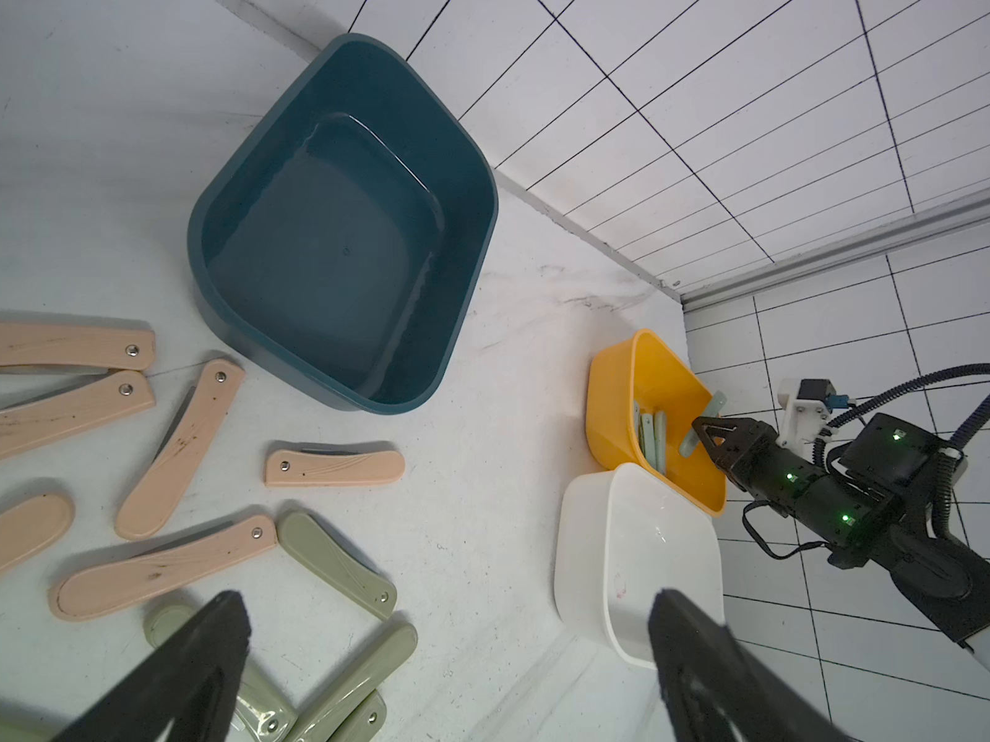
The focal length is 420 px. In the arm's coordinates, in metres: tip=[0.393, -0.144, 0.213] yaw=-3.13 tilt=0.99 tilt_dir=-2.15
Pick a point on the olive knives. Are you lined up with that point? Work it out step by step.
Olive knives: pixel (336, 565)
Spot straight below the gripper: (222, 551)
Error right in the image ≈ 0.069 m
Error up in the image ≈ -0.012 m
Image right, in the arm's axes = (cos(yaw), sin(yaw)) = (cos(-3.13), sin(-3.13)) = (-1.000, -0.012)
Image up, in the arm's axes = (-sin(yaw), cos(yaw)) = (0.012, -1.000)
Move = error right × image right + error up × image up = 0.069 × (-1.000, -0.012) + (-0.012) × (0.012, -1.000) = (-0.069, 0.011) m
New position = tip + move = (0.393, -0.144) + (-0.069, 0.011) = (0.324, -0.133) m
Distance to move = √((-0.069)² + 0.011²) = 0.070 m
Lined up (within 0.02 m)? 0.070 ≥ 0.02, so no
